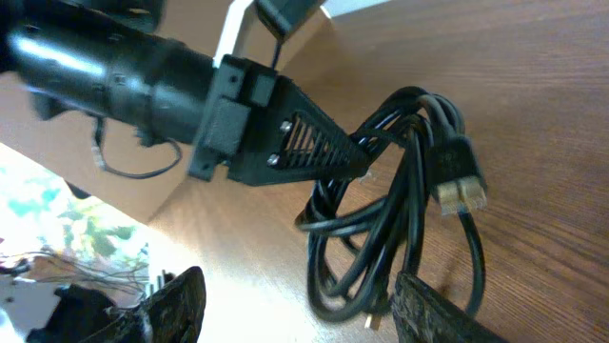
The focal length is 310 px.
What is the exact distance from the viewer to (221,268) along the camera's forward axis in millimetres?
476

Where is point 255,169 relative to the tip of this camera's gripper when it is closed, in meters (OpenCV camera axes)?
(-0.027, -0.036, 0.086)

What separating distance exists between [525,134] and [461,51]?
19.3 cm

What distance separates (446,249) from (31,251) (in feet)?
8.230

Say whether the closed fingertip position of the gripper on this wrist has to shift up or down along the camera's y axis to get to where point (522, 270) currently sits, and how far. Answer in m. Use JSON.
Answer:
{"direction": "down", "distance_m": 0.037}

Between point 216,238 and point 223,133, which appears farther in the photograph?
point 216,238

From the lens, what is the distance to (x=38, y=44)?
15.2 centimetres

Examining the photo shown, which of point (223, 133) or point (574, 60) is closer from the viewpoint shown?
point (223, 133)

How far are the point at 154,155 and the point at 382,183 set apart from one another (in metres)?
0.683

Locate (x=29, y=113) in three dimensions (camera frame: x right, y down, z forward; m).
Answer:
(-0.607, -0.127, 0.683)

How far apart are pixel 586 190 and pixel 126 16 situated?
0.328 metres

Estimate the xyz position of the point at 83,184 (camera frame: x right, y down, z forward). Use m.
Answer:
(-0.546, 0.034, 0.766)

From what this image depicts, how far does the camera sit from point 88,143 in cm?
75.1

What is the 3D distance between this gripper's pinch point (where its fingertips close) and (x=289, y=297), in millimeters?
278

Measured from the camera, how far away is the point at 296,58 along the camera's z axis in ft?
2.970

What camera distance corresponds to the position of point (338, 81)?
2.041 feet

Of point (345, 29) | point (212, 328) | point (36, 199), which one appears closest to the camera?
point (212, 328)

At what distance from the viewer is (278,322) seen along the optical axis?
13.32 inches

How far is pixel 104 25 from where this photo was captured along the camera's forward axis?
0.539 ft

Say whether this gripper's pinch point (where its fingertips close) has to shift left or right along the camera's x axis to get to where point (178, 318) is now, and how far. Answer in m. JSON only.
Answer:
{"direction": "left", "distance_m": 0.030}

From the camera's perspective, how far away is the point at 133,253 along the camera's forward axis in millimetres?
2284

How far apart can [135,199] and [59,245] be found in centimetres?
176.2

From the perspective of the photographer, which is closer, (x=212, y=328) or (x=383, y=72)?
(x=212, y=328)

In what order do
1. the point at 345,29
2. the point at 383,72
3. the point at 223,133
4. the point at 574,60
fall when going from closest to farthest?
the point at 223,133
the point at 574,60
the point at 383,72
the point at 345,29

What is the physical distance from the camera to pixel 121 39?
0.534 feet

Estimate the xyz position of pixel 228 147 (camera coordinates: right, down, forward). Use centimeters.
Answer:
(-3.7, -1.2, 15.6)

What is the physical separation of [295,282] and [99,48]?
11.59 inches
